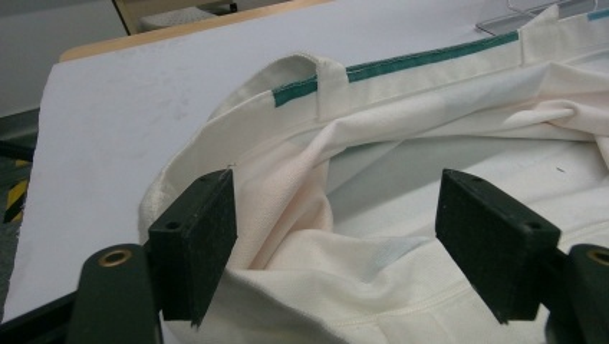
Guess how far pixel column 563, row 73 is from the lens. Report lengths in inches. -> In this image, the depth of pixel column 563, row 73 is roughly 9.0 in.
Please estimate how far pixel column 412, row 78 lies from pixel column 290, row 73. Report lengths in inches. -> The distance from pixel column 412, row 78 to pixel column 290, row 73 is 3.4 in.
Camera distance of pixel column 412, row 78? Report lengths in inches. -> The depth at pixel column 412, row 78 is 8.2 in.
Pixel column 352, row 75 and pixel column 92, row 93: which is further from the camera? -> Of pixel column 352, row 75 and pixel column 92, row 93, the one sitting further away is pixel column 92, row 93.
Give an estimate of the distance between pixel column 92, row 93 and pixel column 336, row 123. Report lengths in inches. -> As the crow flies, pixel column 92, row 93 to pixel column 336, row 123 is 11.1 in.
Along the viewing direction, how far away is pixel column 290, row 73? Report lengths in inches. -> The estimated depth of pixel column 290, row 73 from the camera is 7.0 in.
